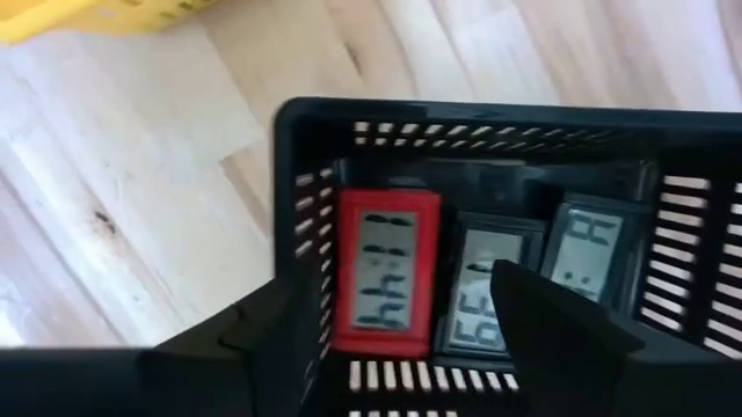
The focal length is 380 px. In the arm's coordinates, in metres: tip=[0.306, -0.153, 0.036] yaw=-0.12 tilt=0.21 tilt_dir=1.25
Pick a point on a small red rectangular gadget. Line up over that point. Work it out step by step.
Small red rectangular gadget: at (386, 272)
Going straight down, the gripper lands at: (397, 249)
Gap right in the picture ≈ -0.004 m
Gap up in the picture ≈ -0.009 m
Picture right, in the arm's axes = (cos(yaw), sin(yaw)) = (cos(-0.12), sin(-0.12)) = (0.993, -0.120)
Picture up, in the arm's axes = (-sin(yaw), cos(yaw)) = (0.120, 0.993)
Move = gap right × picture right + gap up × picture up = -0.004 × (0.993, -0.120) + (-0.009) × (0.120, 0.993) = (-0.005, -0.008) m
Target = tip + move = (0.306, -0.153) + (-0.005, -0.008) = (0.301, -0.161) m
Length of the move = √((-0.005)² + (-0.008)²) = 0.009 m
Lined up before the move (within 0.02 m)? 0.009 < 0.02, so yes
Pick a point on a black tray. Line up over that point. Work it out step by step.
Black tray: at (465, 116)
Going straight down, the gripper lands at: (397, 249)
Gap right in the picture ≈ 0.012 m
Gap up in the picture ≈ 0.044 m
Picture right, in the arm's axes = (cos(yaw), sin(yaw)) = (cos(-0.12), sin(-0.12)) = (0.993, -0.120)
Picture up, in the arm's axes = (-sin(yaw), cos(yaw)) = (0.120, 0.993)
Move = gap right × picture right + gap up × picture up = 0.012 × (0.993, -0.120) + 0.044 × (0.120, 0.993) = (0.017, 0.042) m
Target = tip + move = (0.306, -0.153) + (0.017, 0.042) = (0.323, -0.111) m
Length of the move = √(0.017² + 0.042²) = 0.045 m
Lined up before the move (within 0.02 m)? 0.045 ≥ 0.02, so no
